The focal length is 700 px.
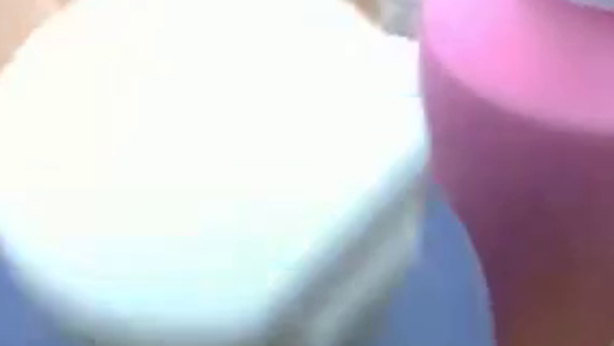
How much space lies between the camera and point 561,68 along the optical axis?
87 mm

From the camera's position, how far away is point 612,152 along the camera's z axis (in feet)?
0.277

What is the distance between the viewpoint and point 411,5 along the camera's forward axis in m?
0.176

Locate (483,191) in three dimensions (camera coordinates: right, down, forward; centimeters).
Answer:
(2.2, 0.3, 9.7)

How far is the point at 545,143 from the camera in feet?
0.285

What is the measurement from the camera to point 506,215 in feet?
0.317

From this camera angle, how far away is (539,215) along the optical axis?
9.4 centimetres

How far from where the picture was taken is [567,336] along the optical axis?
0.109 metres

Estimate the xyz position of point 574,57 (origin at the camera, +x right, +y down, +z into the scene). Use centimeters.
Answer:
(2.9, -1.2, 8.7)

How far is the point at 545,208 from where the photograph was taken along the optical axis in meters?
0.093

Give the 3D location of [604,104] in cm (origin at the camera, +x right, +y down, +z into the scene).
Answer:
(3.1, -0.7, 8.4)

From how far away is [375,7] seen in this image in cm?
33.6
